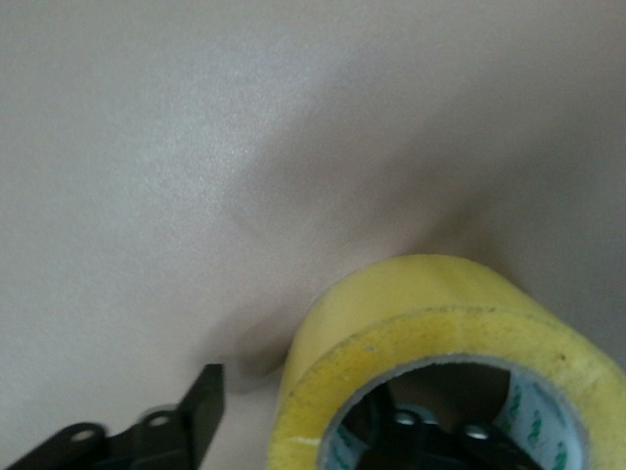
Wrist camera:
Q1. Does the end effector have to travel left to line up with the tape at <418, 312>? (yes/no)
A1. no

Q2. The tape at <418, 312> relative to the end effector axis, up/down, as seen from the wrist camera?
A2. up 49mm

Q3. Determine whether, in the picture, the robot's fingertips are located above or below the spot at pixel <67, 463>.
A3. above

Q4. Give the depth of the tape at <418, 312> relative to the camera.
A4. 99mm

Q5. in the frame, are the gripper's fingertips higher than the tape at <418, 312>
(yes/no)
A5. no

